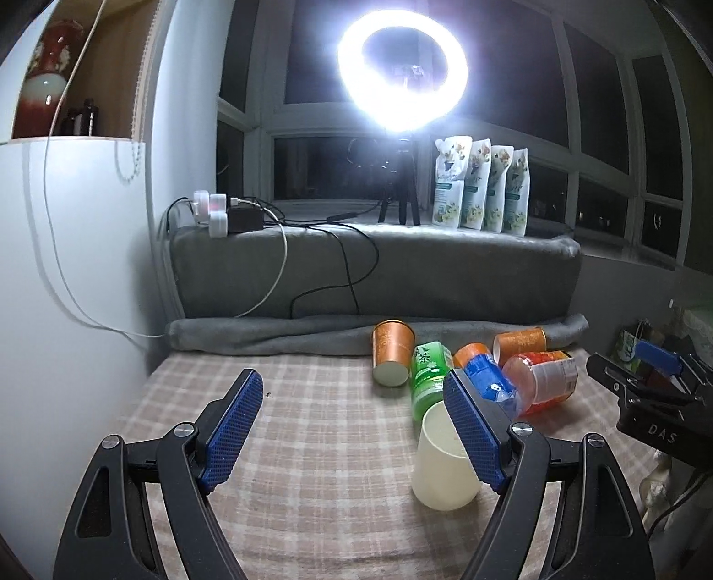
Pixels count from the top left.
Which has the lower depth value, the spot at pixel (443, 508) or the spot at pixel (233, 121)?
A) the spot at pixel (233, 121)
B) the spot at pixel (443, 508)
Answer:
B)
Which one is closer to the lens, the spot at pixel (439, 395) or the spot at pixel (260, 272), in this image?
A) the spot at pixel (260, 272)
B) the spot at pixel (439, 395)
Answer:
B)
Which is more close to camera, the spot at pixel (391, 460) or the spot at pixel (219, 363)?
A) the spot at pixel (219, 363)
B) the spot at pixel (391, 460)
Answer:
B)
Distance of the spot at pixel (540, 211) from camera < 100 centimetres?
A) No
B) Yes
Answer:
A)
